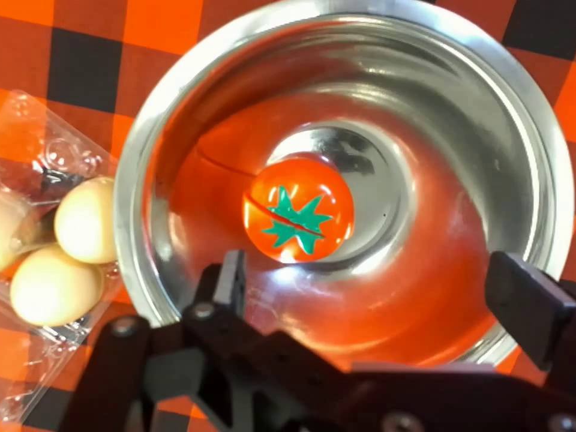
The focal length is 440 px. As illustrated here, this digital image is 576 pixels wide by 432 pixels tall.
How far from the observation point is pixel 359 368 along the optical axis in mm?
101

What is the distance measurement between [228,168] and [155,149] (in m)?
0.058

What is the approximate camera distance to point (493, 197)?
0.211 m

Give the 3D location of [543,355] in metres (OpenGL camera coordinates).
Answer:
(0.074, -0.041, -0.129)

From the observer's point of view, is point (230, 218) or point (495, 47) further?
point (230, 218)

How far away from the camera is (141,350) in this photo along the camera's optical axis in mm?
100

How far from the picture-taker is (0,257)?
231 mm

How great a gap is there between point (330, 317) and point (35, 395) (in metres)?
0.228

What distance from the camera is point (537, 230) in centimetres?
19.3

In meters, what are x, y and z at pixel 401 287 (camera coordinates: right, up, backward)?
(0.064, -0.041, -0.251)

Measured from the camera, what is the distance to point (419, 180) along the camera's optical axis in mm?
245

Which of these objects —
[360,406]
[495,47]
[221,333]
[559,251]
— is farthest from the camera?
[559,251]

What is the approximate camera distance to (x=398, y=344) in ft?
0.765

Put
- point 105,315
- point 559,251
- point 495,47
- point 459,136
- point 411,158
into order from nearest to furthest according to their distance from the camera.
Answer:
1. point 495,47
2. point 559,251
3. point 459,136
4. point 411,158
5. point 105,315

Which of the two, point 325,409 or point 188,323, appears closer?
point 325,409

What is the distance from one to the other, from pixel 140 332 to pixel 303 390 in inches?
1.76

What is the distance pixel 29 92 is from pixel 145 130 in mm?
118

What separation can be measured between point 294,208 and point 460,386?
129 millimetres

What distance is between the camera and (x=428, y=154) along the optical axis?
0.233 m

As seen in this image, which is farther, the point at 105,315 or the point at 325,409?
the point at 105,315

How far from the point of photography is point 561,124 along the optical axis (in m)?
0.246

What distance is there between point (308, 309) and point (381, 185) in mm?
83

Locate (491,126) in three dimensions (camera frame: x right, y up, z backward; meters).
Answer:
(0.088, 0.039, -0.192)
